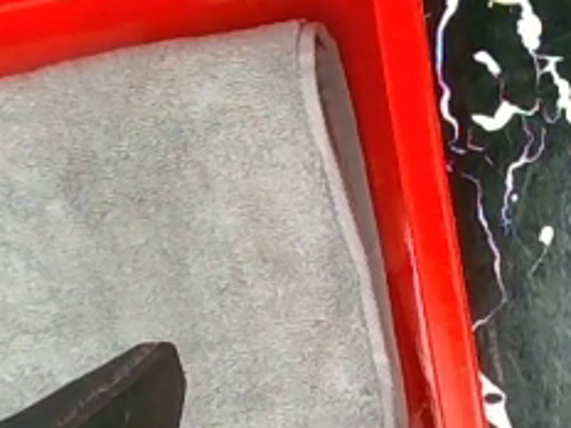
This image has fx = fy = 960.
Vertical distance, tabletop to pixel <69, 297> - 1.0 inches
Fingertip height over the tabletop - 8.6 inches
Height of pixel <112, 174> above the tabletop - 1.1 inches
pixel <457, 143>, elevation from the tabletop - 0.0 inches
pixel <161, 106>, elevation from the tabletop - 1.2 inches
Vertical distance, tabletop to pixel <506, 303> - 0.0 inches
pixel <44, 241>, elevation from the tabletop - 1.1 inches
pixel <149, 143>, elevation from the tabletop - 1.1 inches
